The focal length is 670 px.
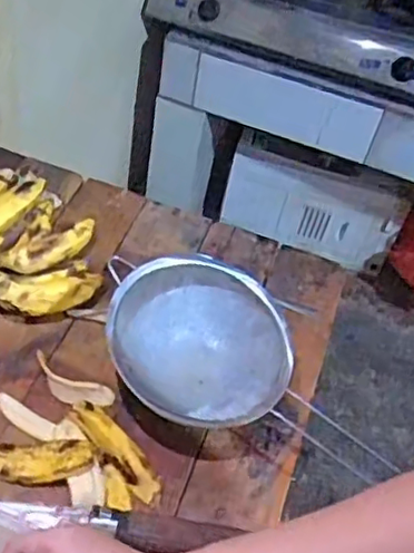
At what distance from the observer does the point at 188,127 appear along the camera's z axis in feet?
5.147

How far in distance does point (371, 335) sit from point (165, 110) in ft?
2.530

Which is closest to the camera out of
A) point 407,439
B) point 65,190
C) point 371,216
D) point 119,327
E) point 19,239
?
point 119,327

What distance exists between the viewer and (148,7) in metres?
1.391

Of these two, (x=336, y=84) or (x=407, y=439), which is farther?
(x=407, y=439)

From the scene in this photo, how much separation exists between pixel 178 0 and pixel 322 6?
0.298 metres

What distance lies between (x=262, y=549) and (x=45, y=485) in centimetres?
24.8

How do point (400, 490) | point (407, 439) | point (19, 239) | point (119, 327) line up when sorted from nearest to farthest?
point (400, 490) → point (119, 327) → point (19, 239) → point (407, 439)

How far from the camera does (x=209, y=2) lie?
4.502ft

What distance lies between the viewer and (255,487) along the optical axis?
0.620m

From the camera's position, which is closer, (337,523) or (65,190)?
(337,523)

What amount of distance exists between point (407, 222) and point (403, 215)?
0.086ft

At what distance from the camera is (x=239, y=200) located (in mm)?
1783

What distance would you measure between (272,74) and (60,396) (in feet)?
3.176

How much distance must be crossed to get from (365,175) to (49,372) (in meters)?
1.185

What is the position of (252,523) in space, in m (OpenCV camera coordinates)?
(0.037, 0.209, 0.603)

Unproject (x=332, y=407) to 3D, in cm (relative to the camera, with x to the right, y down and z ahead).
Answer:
(27.3, 28.4, 153.9)

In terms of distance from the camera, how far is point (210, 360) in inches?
26.07

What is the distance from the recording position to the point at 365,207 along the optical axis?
1.711m

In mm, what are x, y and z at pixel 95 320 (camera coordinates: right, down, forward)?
(-119, 46, 713)

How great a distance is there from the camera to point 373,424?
5.111 ft

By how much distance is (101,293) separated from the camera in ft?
2.337

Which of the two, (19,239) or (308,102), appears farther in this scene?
(308,102)
